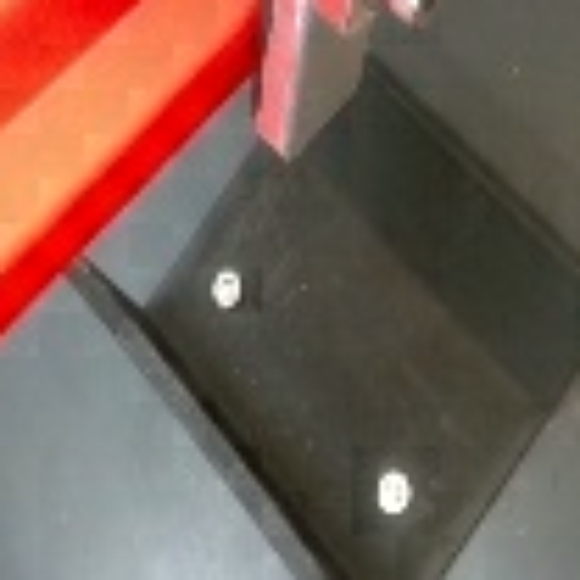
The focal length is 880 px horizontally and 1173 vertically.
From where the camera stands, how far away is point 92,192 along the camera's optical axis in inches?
4.44

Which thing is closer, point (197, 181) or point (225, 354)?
point (225, 354)

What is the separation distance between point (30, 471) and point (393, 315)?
0.140 meters

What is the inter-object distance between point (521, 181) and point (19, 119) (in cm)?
23.0

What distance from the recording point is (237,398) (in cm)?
30.8

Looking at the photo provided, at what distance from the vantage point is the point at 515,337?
28.9 centimetres

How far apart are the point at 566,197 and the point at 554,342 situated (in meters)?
0.047

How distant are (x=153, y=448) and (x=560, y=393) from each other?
136 millimetres

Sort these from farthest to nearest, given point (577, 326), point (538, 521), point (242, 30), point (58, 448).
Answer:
point (58, 448)
point (538, 521)
point (577, 326)
point (242, 30)

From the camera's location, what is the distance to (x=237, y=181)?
322 mm

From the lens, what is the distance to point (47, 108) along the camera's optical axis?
0.378 ft

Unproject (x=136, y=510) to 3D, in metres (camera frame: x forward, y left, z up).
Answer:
(0.314, 0.055, -0.059)

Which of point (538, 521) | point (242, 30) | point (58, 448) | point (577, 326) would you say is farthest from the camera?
point (58, 448)

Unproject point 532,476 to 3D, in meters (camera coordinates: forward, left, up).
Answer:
(0.296, -0.076, -0.044)

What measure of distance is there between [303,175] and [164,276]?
0.058 meters

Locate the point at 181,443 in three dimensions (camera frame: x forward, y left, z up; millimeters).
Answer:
(316, 39, -41)

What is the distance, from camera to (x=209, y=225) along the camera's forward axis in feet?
1.052

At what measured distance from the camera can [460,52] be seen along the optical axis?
324 mm

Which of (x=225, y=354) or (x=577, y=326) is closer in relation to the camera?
(x=577, y=326)

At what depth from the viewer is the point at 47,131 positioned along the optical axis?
114mm

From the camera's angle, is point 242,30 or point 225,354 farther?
point 225,354

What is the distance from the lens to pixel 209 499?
0.311 meters

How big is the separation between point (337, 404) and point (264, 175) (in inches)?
2.64
